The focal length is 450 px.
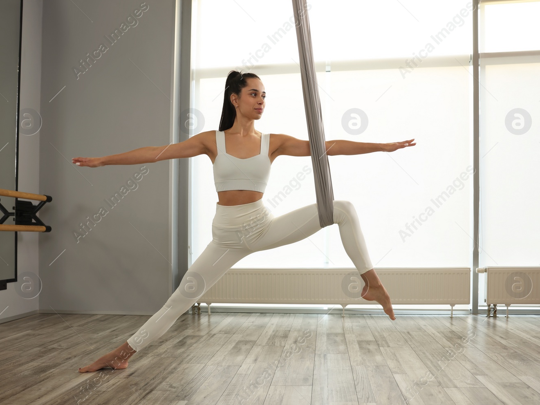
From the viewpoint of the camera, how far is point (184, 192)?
446 centimetres

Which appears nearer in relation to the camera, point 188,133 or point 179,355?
point 179,355

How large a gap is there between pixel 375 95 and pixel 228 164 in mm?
2466

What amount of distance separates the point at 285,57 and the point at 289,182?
123 centimetres

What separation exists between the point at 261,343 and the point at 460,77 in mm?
3109

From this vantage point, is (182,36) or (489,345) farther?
(182,36)

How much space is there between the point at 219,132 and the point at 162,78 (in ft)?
7.42

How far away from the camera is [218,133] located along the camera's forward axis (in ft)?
7.89

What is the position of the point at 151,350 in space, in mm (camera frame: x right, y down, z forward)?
(-753, 940, 2853)

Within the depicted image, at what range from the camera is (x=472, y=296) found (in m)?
4.22

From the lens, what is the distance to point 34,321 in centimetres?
396

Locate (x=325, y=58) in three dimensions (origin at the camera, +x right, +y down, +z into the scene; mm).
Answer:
(539, -1397, 4355)

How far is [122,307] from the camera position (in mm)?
4309

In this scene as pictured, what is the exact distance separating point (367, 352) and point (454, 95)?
8.90 ft

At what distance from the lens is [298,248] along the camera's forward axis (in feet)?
14.2

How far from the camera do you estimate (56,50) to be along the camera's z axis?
4521 millimetres

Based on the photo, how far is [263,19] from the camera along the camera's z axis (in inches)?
174

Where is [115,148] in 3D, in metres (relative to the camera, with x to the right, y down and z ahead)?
(-1.50, -0.53, 4.40)

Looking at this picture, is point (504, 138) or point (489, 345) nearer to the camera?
point (489, 345)

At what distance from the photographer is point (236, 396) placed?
6.57 ft

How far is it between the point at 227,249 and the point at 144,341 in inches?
24.8
